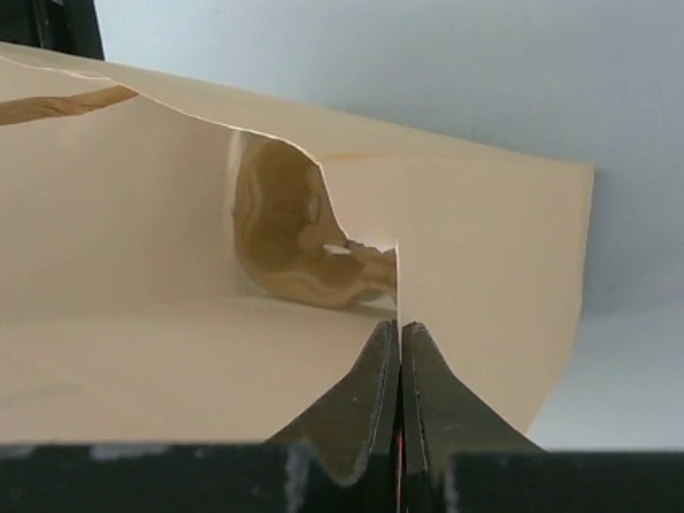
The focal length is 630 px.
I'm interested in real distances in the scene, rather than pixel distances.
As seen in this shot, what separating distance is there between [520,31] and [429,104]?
0.244 feet

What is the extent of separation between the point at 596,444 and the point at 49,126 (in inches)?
13.89

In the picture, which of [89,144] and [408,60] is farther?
[408,60]

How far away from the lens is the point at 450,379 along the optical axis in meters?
0.105

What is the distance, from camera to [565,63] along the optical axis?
39.5 cm

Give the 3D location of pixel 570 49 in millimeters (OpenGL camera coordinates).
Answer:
(145, 133, -394)

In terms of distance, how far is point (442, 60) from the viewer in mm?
419

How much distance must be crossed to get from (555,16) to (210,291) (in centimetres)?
27.3

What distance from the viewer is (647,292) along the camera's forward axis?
15.01 inches

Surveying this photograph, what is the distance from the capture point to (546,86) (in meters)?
0.399

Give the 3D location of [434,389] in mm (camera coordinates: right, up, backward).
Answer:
(15, -21, -100)

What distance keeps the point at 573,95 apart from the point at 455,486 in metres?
0.403

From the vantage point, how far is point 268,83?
45.8cm

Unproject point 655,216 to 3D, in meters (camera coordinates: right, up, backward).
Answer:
(0.195, 0.025, -0.379)

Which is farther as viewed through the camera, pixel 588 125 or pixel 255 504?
pixel 588 125

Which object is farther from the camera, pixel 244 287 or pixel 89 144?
pixel 244 287

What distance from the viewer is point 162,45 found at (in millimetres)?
483

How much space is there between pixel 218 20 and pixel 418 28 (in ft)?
0.485

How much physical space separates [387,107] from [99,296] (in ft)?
0.736

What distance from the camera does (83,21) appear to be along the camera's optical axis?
509 mm

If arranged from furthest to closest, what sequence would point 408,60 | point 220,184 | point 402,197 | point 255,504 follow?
point 408,60 > point 220,184 > point 402,197 > point 255,504

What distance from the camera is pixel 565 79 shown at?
395 mm

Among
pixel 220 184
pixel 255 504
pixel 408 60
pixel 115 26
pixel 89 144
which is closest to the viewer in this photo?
pixel 255 504
